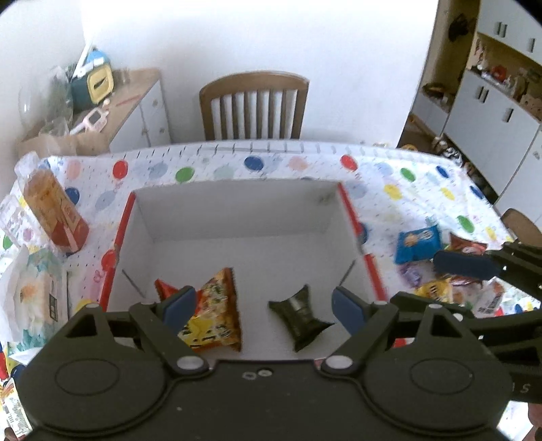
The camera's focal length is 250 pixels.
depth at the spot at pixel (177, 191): 12.1 inches.
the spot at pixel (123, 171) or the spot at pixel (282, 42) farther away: The spot at pixel (282, 42).
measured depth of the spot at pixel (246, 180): 12.2 inches.
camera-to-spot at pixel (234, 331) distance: 10.0 inches.
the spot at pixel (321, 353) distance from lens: 10.9 inches.
